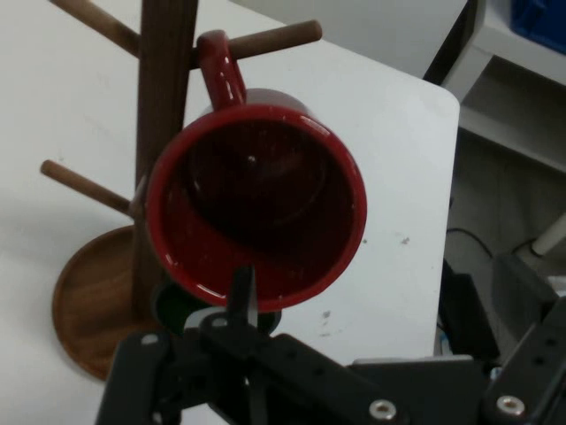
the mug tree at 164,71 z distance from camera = 23.8 cm
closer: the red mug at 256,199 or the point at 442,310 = The red mug at 256,199
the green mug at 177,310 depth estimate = 38.7 cm
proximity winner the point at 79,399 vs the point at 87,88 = The point at 79,399
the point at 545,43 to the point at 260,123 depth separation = 79.5 cm
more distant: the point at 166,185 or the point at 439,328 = The point at 439,328
